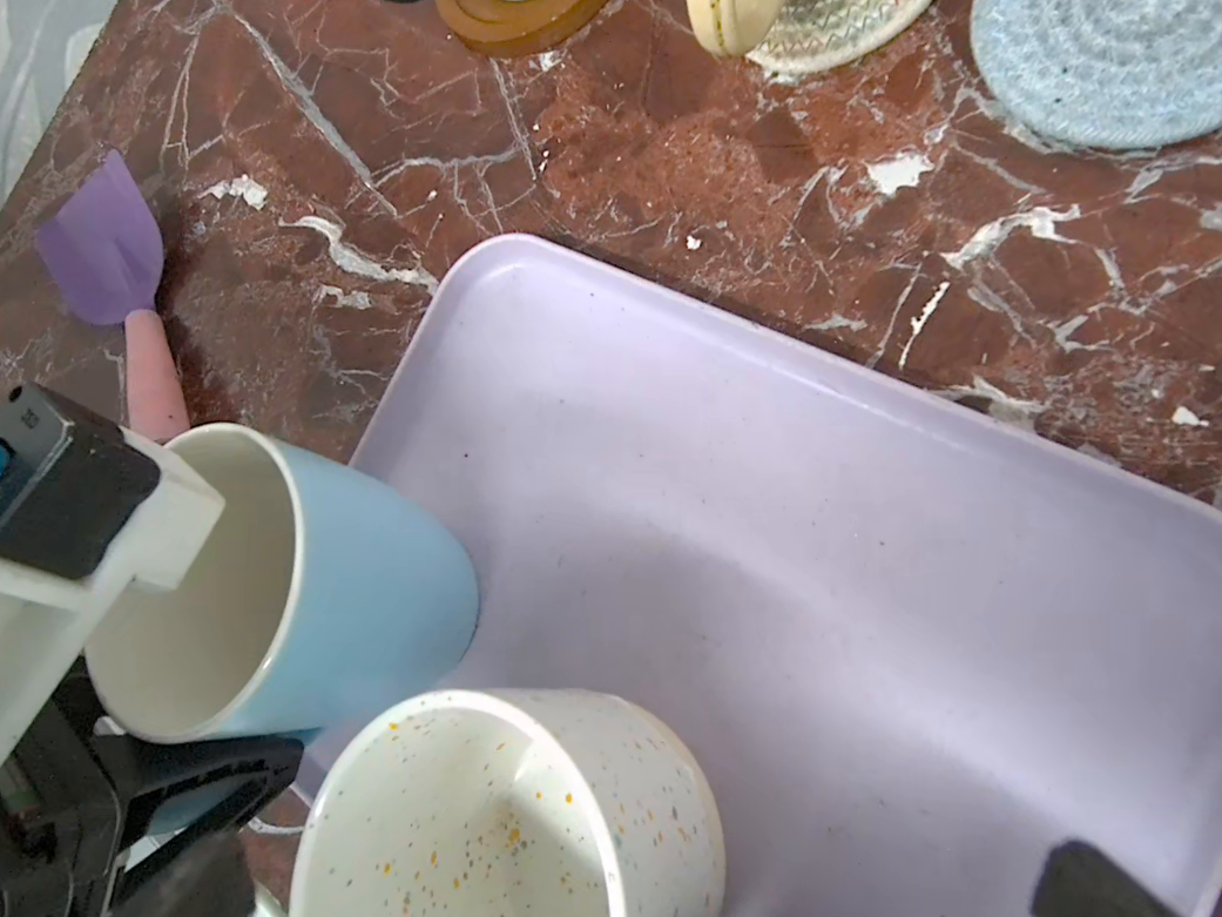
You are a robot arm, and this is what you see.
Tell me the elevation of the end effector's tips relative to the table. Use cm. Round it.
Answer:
About 17 centimetres
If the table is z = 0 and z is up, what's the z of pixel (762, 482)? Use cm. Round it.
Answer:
About 0 centimetres
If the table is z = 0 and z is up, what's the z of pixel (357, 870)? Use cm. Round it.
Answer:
About 8 centimetres
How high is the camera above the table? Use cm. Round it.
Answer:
About 27 centimetres
